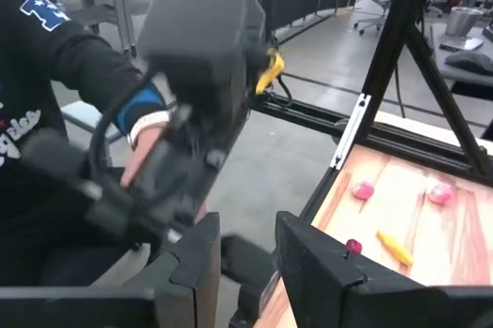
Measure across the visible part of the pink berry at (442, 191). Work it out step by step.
Physical size ~ 3.8 cm
Edge pixels: (433, 201), (449, 185)
Apparent size = sqrt((449 - 433)**2 + (201 - 185)**2) = 23 px
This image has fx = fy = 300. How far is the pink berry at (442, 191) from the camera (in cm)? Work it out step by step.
Distance from the camera = focal length * physical size / apparent size = 300 * 3.8 / 23 = 49.6 cm
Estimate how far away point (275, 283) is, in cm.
35.5
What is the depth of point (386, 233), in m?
0.45
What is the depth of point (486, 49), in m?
0.95
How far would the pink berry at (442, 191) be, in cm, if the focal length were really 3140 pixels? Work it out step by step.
Distance from the camera = focal length * physical size / apparent size = 3140 * 3.8 / 23 = 518.8 cm
